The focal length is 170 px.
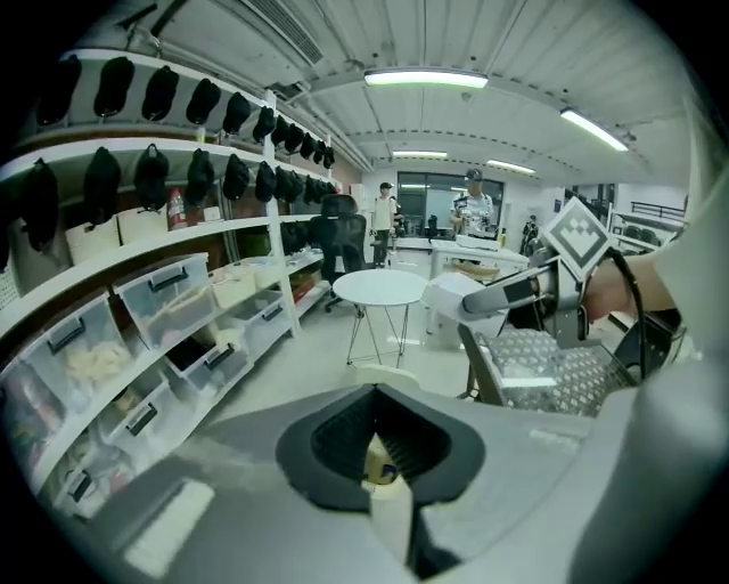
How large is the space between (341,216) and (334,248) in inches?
11.73

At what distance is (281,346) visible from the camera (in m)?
1.350

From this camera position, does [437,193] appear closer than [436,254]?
No

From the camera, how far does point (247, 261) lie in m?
1.088

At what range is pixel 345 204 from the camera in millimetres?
1321

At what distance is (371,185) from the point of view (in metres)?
4.450

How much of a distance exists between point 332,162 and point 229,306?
1.783 meters

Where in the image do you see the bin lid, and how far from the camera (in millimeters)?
[386, 368], 412 millimeters

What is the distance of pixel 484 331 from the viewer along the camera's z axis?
189 mm

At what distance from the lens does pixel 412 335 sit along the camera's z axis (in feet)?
4.887

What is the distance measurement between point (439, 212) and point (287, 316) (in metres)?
4.707

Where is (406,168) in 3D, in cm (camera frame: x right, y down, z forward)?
(103.6, -354.0, 404.1)

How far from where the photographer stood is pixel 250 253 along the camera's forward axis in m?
1.410

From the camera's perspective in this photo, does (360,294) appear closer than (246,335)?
Yes

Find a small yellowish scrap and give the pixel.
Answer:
(379, 459)

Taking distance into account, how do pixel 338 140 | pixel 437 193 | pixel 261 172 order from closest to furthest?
pixel 261 172 < pixel 338 140 < pixel 437 193

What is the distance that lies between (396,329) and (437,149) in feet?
13.400

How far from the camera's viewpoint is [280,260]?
122.4cm

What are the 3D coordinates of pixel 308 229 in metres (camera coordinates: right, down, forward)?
(-0.560, -0.617, 1.484)
